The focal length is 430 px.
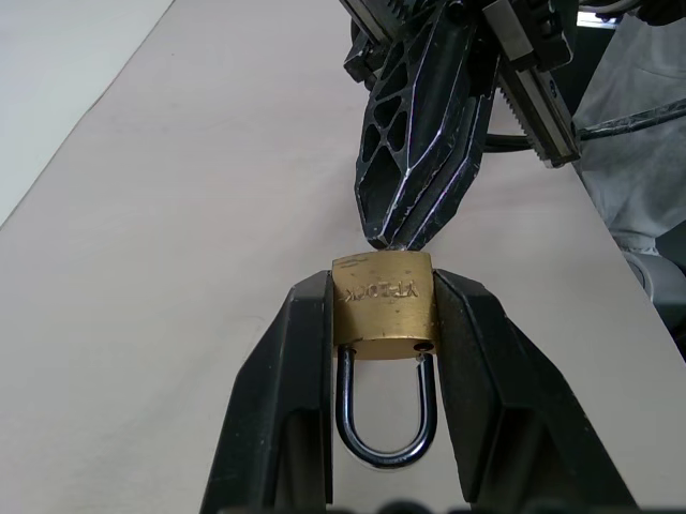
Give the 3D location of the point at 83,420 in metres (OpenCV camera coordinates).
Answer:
(-0.111, 0.070, 0.179)

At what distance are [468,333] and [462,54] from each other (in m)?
0.07

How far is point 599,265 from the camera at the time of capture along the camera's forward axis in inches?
8.70

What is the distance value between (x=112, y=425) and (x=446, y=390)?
0.507ft

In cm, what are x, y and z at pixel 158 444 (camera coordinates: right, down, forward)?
(-7.5, 7.6, 17.1)

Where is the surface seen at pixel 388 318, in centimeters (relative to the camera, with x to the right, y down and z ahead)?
(1.0, 1.3, 9.2)

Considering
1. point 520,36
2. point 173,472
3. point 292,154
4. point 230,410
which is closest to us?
point 230,410

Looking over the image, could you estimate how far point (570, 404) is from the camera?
65 mm

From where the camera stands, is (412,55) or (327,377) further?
(412,55)

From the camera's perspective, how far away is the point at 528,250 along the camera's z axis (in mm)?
229

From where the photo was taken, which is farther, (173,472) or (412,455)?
(173,472)

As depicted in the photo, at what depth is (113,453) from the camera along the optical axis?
169 millimetres

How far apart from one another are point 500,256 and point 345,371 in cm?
16.1

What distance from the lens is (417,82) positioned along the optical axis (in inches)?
4.00

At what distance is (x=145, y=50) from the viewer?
0.44 metres

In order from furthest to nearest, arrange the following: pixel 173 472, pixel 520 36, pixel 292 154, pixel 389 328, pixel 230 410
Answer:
pixel 292 154 → pixel 173 472 → pixel 520 36 → pixel 389 328 → pixel 230 410

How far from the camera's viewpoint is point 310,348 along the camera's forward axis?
7.1 centimetres

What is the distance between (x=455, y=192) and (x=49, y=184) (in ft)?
1.01

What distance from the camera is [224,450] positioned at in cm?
6.1

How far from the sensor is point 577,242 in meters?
0.23

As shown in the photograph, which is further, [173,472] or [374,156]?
[173,472]

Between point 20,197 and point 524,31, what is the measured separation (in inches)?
12.79

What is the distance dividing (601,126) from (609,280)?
0.10m
